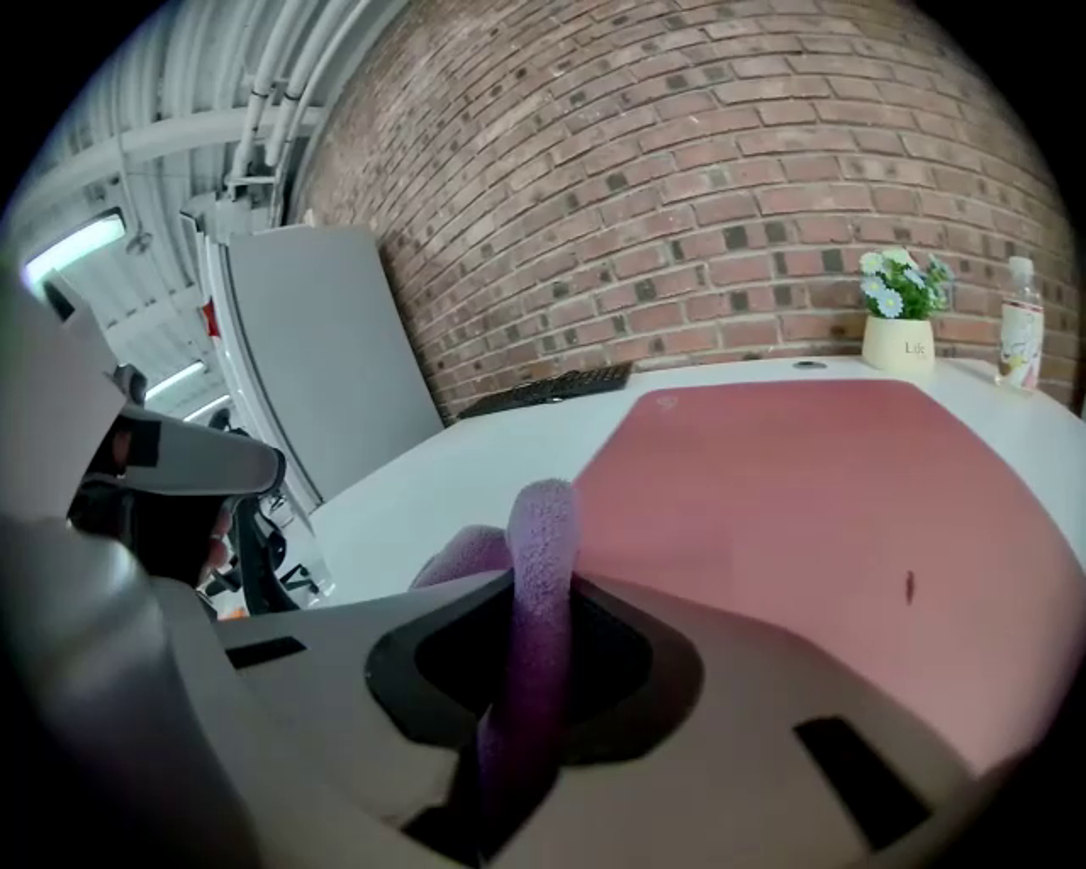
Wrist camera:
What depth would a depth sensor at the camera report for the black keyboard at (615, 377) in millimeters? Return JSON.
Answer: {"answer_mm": 451}
